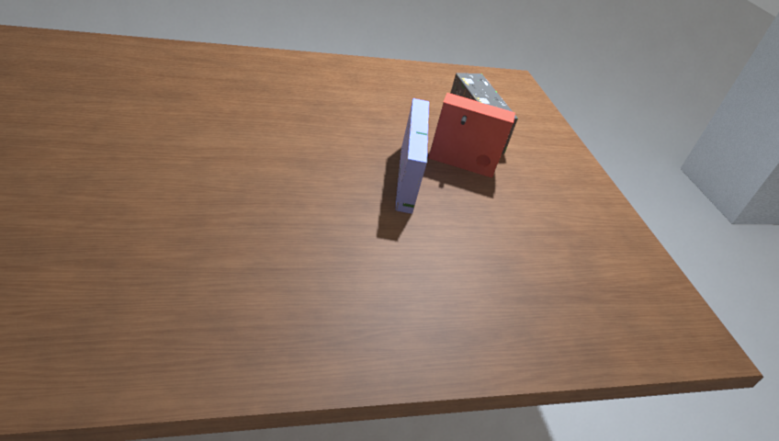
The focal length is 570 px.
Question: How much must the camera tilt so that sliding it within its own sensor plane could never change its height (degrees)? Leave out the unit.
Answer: 50

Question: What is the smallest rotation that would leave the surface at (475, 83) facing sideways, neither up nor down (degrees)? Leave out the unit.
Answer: 90

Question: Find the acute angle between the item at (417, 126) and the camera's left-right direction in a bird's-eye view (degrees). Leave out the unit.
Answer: 86

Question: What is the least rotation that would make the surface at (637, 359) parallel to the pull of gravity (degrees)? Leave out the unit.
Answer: 90

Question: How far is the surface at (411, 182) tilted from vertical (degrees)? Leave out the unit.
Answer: 0

